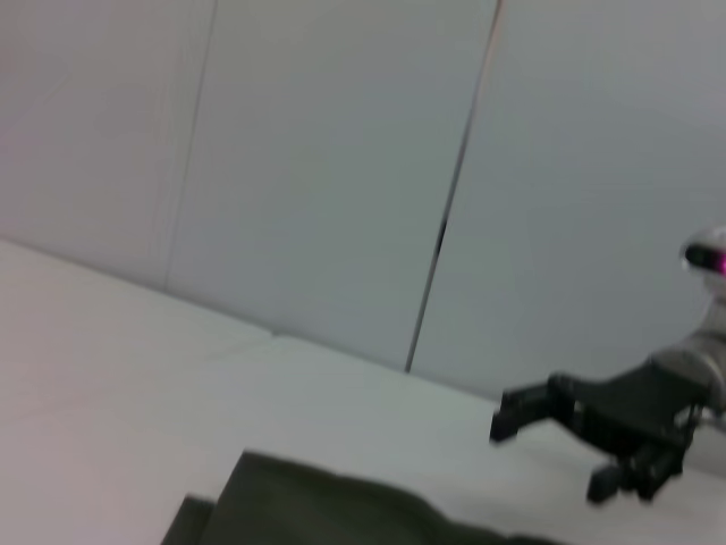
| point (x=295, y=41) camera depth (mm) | 800 |
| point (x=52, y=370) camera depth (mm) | 604 |
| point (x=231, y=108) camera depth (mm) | 841 |
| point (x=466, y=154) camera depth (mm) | 752 |
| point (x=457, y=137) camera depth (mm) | 752 |
